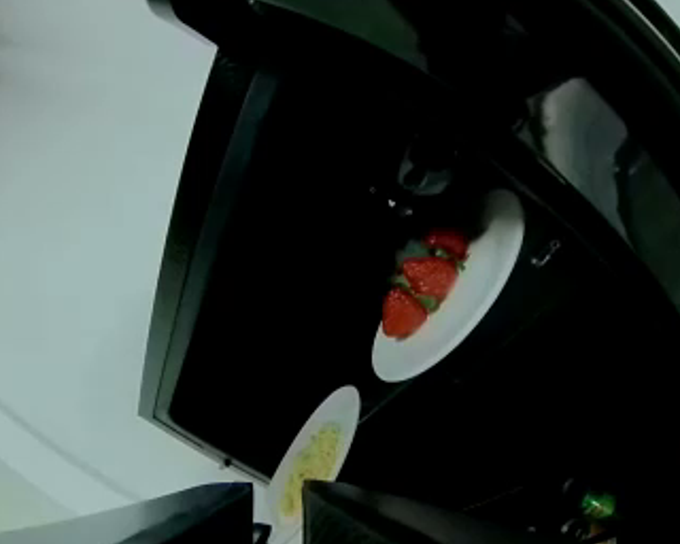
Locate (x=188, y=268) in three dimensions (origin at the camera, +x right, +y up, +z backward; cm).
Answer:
(-8.9, 0.4, -17.6)

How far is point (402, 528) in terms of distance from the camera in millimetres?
62

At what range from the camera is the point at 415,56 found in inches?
3.31

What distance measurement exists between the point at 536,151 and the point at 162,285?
20.2 cm

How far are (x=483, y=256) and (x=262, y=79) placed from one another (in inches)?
6.04

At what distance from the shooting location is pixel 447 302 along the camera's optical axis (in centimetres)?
20.6

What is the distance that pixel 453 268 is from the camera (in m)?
0.21

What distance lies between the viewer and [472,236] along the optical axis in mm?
222

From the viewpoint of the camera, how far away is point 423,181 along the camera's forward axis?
16.9 cm

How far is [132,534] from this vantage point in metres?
0.05

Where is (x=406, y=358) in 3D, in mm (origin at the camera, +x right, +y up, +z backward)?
(45, -55, -205)

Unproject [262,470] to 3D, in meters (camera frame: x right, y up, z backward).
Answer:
(-0.074, -0.199, -0.276)

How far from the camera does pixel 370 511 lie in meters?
0.07

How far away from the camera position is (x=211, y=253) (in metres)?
0.17
